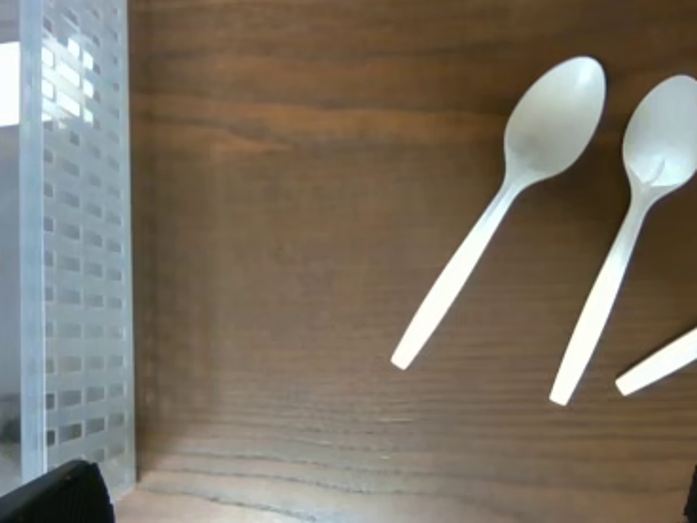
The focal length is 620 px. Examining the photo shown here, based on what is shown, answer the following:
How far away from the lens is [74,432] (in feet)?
0.799

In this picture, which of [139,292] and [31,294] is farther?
[139,292]

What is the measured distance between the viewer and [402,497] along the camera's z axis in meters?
0.282

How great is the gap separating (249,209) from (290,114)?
52mm

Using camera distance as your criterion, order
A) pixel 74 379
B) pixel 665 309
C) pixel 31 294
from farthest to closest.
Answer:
1. pixel 665 309
2. pixel 74 379
3. pixel 31 294

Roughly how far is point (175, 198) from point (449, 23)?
0.163 m

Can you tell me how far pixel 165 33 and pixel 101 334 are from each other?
161 mm

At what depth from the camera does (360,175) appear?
30.5cm

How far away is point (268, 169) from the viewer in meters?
0.312

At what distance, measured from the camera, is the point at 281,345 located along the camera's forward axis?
300 millimetres

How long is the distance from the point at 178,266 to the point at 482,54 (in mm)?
184

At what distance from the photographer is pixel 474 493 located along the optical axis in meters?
0.278

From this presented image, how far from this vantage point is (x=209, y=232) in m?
0.313

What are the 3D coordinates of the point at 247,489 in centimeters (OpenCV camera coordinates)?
(-4.8, 10.9, 29.4)

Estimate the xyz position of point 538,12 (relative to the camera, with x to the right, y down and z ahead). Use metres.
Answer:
(0.095, -0.123, 0.303)

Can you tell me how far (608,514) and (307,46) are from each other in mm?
268

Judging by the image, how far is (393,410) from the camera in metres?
0.288

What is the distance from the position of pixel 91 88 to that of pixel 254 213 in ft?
0.299

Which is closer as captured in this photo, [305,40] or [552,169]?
[552,169]

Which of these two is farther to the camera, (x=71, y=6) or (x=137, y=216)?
(x=137, y=216)

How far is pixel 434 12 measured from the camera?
311 millimetres

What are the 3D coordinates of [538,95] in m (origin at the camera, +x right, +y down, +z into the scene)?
(0.089, -0.077, 0.285)

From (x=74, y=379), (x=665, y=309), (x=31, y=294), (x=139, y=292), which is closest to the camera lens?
(x=31, y=294)
